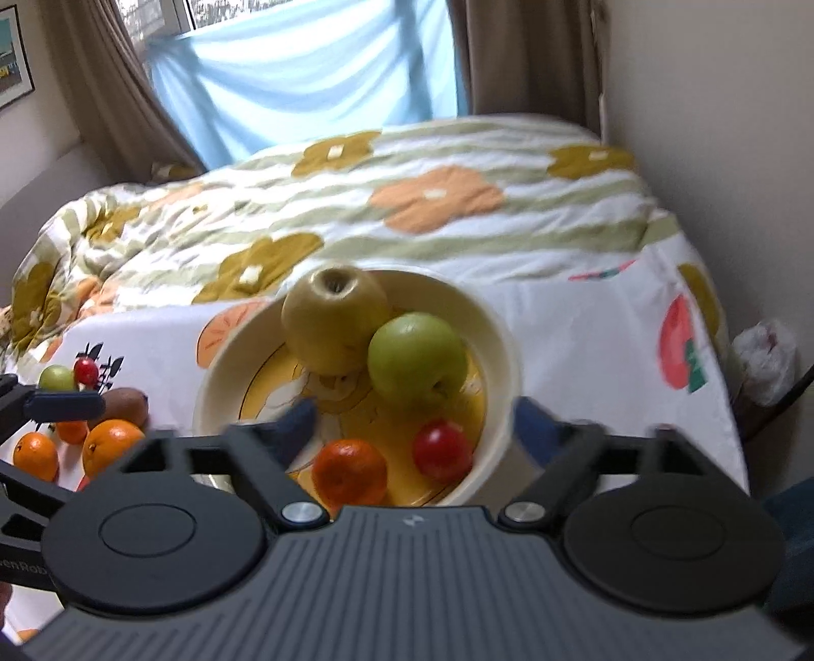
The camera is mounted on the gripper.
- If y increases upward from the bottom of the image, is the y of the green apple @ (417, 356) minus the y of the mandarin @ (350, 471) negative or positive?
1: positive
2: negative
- 1: positive
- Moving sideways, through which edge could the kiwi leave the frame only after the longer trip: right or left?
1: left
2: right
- 2: right
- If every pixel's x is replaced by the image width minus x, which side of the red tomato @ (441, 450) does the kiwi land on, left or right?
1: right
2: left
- 1: right
